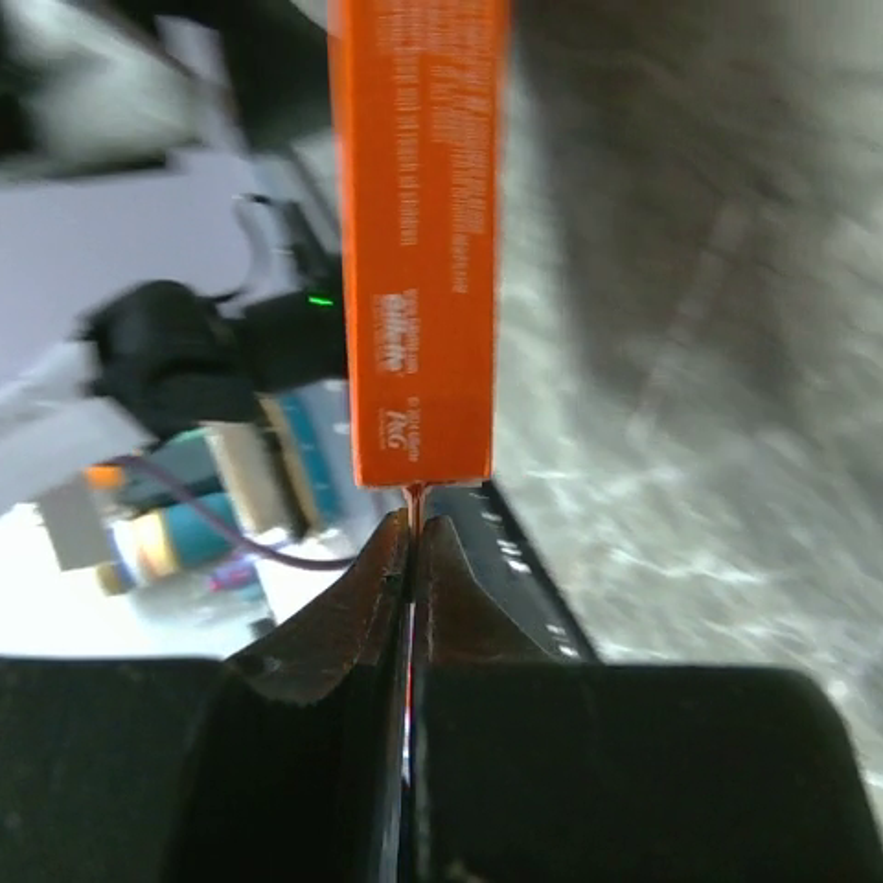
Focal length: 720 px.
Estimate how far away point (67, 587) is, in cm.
269.1
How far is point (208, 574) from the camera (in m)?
2.765
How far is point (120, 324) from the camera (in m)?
0.413
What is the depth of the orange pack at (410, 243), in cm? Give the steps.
True size ≈ 2.3 cm
Endpoints: (344, 243), (493, 243)
Apparent size = 493 - 344 = 149 px
Depth = focal length * true size / apparent size = 720 * 2.3 / 149 = 11.1 cm
